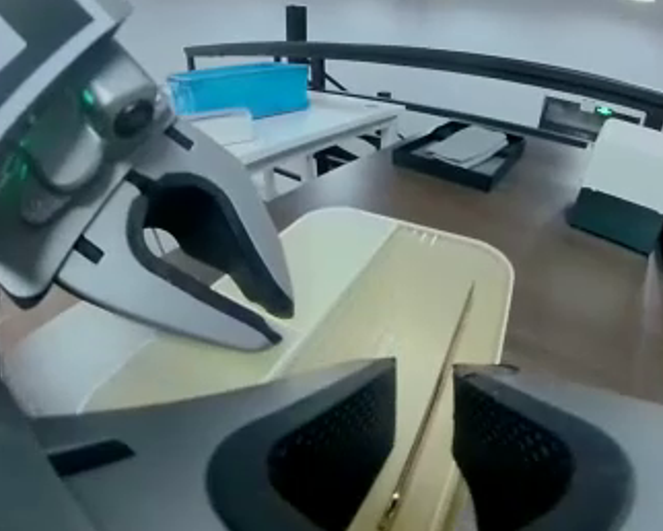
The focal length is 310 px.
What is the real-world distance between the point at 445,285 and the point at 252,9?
458.0cm

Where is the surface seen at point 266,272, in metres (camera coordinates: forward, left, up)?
(0.170, 0.034, -0.004)

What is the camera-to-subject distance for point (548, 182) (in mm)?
529

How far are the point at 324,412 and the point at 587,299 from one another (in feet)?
1.220

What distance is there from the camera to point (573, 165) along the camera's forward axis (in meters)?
0.585

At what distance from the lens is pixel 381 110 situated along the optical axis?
1021 mm

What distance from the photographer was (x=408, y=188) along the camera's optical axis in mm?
548

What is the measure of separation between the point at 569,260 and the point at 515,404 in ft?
1.287

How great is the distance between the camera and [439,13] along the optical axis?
13.304ft

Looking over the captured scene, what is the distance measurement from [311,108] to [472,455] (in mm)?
1151

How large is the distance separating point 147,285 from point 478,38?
5840 mm

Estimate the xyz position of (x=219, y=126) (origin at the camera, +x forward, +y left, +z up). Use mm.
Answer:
(739, 293, 330)

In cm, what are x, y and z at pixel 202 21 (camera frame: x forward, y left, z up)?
(304.9, 171.6, 273.2)

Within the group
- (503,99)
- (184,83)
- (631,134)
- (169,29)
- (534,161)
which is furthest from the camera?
(503,99)

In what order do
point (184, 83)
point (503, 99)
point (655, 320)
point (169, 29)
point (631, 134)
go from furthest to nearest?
point (503, 99) → point (169, 29) → point (184, 83) → point (631, 134) → point (655, 320)

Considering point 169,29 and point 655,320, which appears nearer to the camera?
point 655,320

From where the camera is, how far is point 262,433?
0.061 meters

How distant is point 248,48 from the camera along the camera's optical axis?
176.7 centimetres

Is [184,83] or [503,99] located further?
[503,99]

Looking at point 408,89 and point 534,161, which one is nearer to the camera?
point 534,161

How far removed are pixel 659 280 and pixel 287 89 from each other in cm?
109.7

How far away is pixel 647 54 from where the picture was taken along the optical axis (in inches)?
90.52

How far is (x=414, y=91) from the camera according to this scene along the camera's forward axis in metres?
4.816
